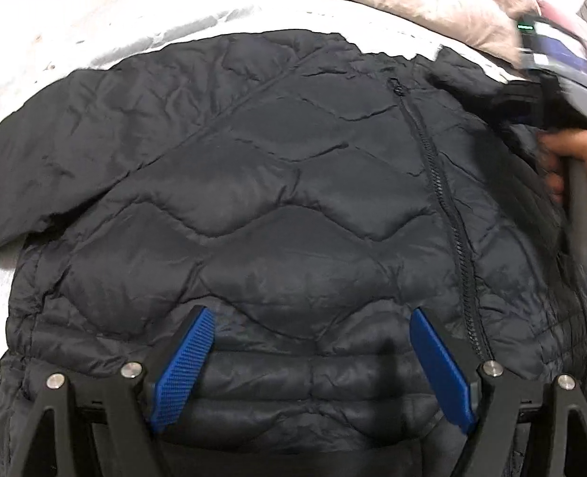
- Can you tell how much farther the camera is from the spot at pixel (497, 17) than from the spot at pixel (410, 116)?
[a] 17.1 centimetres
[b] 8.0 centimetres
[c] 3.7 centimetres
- a
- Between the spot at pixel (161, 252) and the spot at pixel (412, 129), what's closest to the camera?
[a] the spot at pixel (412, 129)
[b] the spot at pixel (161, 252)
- b
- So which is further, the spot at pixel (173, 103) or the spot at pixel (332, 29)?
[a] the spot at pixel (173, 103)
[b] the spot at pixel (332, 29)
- b
